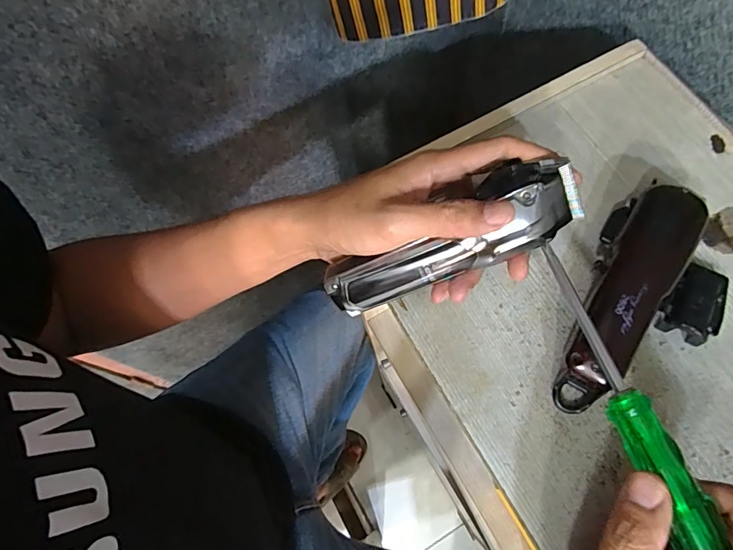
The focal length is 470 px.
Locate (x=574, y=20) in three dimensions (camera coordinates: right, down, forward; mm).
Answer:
(219, -266, 491)

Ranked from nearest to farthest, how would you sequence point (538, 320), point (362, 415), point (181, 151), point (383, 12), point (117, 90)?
point (538, 320)
point (383, 12)
point (117, 90)
point (181, 151)
point (362, 415)

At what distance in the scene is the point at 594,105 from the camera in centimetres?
37.6

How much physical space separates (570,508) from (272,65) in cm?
51.3

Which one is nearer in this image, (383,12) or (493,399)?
(493,399)

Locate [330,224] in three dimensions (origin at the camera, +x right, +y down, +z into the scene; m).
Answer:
(-0.021, -0.031, 0.293)

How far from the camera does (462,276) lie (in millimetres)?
301

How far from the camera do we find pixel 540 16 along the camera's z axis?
1.746ft

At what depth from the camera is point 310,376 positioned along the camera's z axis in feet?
2.151

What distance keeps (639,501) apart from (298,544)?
1.470ft

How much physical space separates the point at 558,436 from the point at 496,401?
44 millimetres

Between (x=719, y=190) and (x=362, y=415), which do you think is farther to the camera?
(x=362, y=415)

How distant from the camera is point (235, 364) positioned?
25.27 inches

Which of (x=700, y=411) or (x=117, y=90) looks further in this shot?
(x=117, y=90)

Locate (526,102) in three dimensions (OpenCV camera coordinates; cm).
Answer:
(12.9, -13.8, 37.5)

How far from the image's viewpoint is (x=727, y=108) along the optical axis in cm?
38.1

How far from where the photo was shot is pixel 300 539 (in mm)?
545

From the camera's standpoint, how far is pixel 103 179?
547mm

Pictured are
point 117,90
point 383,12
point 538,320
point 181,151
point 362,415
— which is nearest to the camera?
point 538,320

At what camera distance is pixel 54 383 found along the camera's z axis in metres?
0.261

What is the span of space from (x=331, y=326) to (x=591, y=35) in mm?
479

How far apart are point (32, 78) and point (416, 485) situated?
105.3cm

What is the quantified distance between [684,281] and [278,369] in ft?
1.582
